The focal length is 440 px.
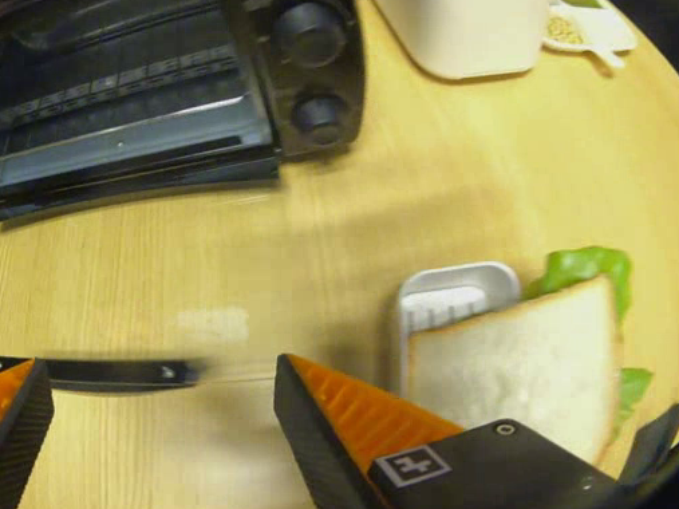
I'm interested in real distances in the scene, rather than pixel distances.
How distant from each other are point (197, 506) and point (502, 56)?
41.6 cm

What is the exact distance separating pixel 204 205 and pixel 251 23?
0.155 metres

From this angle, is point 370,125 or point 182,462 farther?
point 370,125

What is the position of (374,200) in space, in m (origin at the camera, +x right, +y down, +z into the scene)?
(0.024, -0.040, 0.297)

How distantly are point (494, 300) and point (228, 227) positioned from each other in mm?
182

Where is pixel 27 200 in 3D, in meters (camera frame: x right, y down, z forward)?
(-0.232, -0.043, 0.267)

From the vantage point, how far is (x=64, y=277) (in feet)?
0.880

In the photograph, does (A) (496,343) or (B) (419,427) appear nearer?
(B) (419,427)

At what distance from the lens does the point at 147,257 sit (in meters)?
0.277

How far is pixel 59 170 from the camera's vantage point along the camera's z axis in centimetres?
27.0

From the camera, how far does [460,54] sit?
0.306 metres

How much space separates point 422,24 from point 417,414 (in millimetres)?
303

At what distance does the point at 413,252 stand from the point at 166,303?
162 mm

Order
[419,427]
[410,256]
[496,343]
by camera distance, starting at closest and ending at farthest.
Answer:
[419,427] < [496,343] < [410,256]

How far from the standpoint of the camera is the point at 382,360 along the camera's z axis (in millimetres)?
256

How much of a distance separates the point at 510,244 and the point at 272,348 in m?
0.172

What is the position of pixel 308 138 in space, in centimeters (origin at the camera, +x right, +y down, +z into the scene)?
(-1.6, -7.9, 25.9)

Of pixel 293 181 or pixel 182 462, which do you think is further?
pixel 293 181

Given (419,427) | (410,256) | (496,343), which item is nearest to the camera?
(419,427)

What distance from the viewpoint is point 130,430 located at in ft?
0.766

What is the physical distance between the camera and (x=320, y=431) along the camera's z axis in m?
0.108

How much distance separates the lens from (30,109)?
0.930ft

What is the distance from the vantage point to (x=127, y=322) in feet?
0.850
